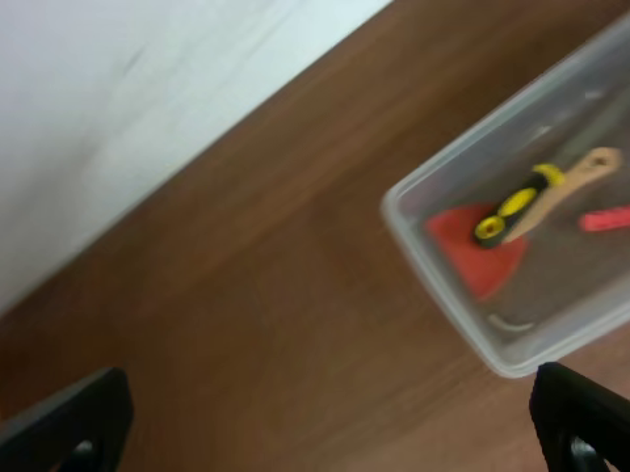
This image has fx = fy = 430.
Prompt: For alignment with the container at <591, 277>, is a left correction of the hand required? Return a boolean.
Response: false

Prompt: How far should the end effector advance along its axis to be level with the container at <591, 277> (cm)?
Response: 27.4 centimeters

